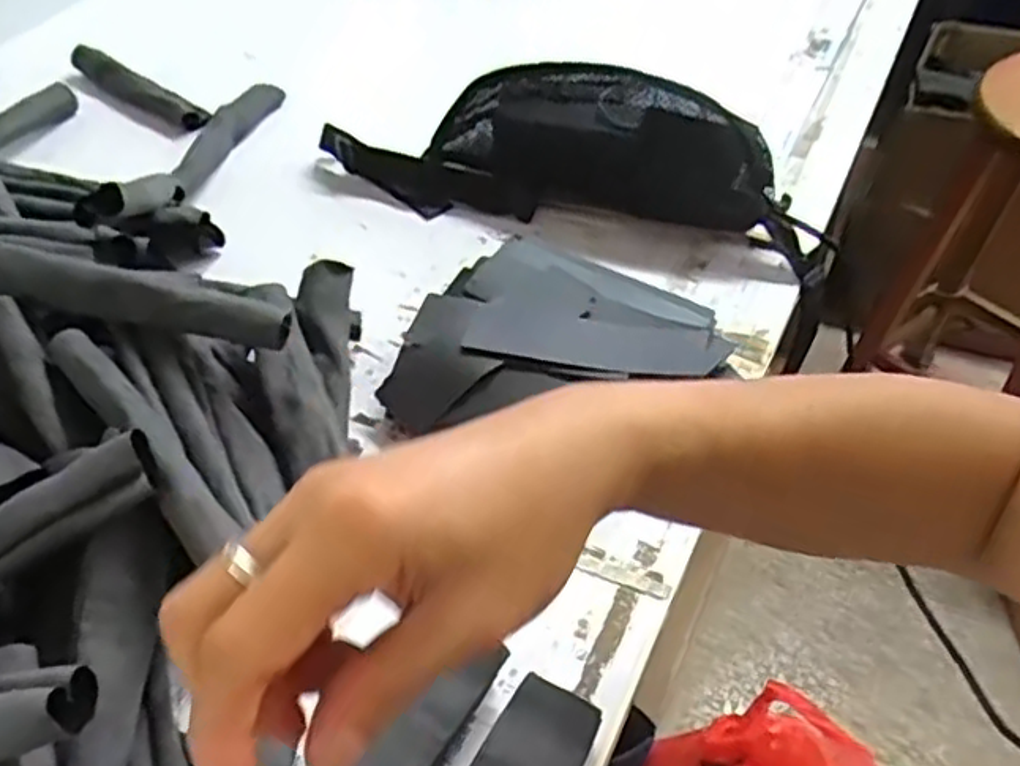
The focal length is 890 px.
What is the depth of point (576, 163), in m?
0.649
